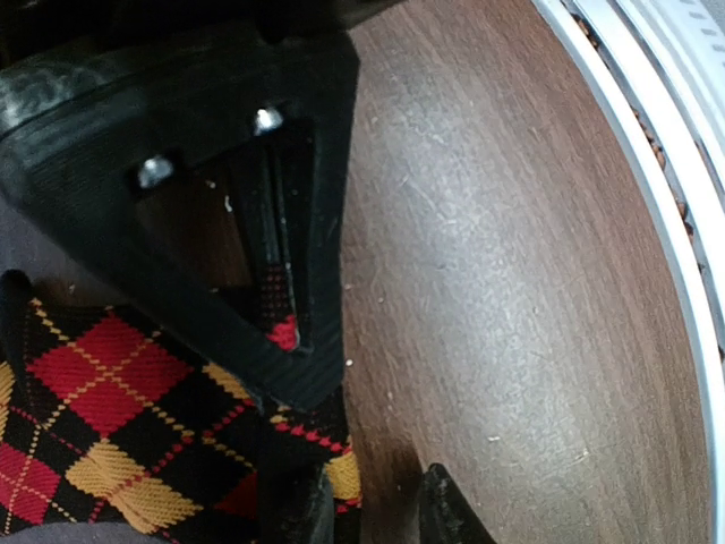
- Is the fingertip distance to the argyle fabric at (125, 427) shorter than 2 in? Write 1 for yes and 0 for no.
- 0
